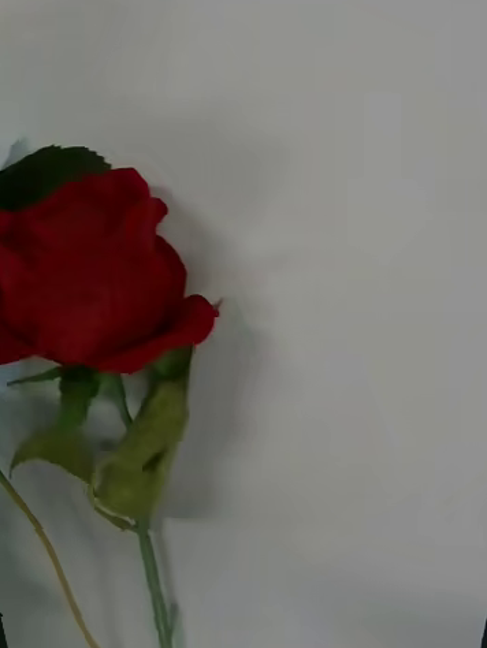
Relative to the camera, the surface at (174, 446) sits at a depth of 203 mm.
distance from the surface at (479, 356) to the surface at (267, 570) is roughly 128 mm
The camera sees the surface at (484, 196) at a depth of 186 mm.
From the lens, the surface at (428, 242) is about 193 mm away.
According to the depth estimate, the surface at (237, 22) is 200 mm from the camera.
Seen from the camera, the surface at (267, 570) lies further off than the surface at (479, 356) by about 37 mm.
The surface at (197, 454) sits 232 mm from the camera.
